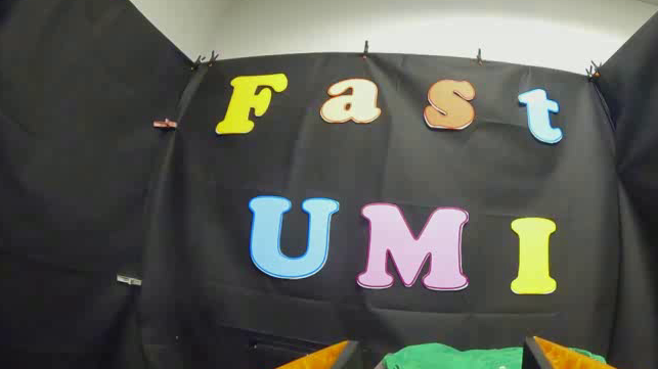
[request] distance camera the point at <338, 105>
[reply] 50.6 inches.
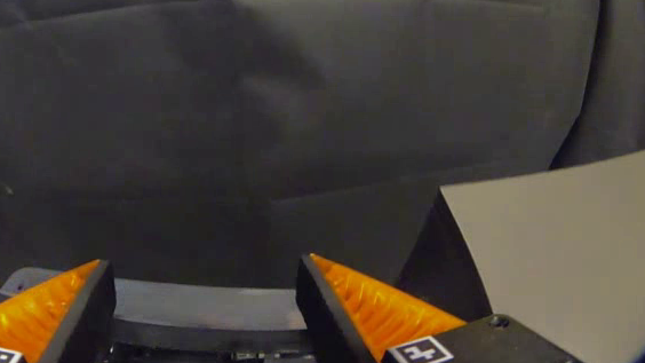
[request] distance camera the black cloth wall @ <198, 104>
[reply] 20.9 inches.
